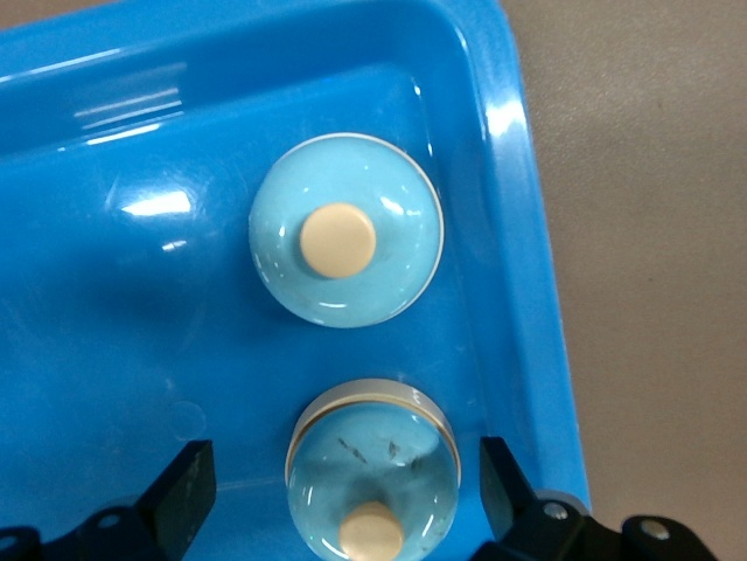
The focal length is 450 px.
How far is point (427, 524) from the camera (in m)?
0.143
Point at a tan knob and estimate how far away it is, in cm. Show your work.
Location: (339, 234)
Opposite edges: (300, 240), (375, 240)
Size in pixels = 375 - 300 = 75 px
Physical size: about 2.0 cm
Depth = focal length * physical size / size in pixels = 450 * 2.0 / 75 = 12.0 cm
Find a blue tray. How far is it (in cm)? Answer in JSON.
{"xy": [148, 113], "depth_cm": 14.8}
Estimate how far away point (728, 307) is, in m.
0.168
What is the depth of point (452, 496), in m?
0.149
